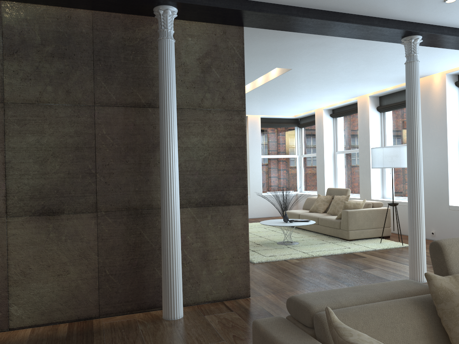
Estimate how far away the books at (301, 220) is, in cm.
744.5
